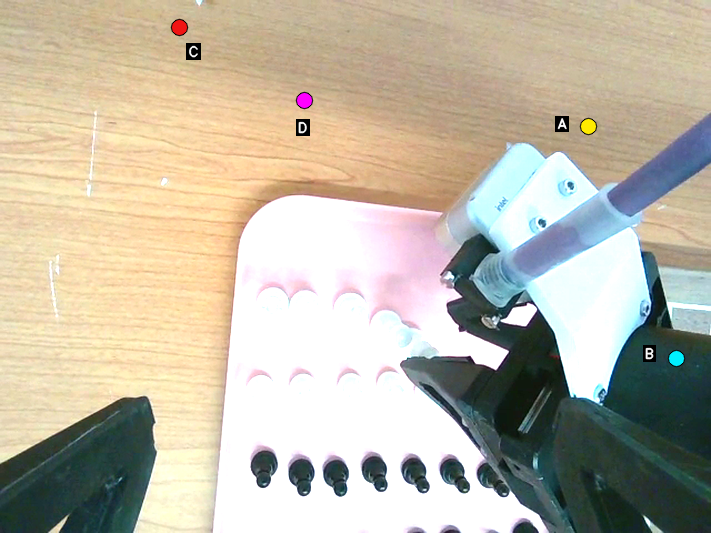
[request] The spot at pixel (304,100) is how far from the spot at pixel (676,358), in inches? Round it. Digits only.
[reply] 9
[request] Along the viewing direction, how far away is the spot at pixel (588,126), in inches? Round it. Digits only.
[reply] 11
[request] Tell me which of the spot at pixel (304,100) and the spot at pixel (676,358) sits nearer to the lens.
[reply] spot at pixel (676,358)
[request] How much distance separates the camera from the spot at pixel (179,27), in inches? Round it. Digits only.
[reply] 10
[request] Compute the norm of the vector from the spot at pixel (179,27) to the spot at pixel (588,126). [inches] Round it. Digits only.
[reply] 10
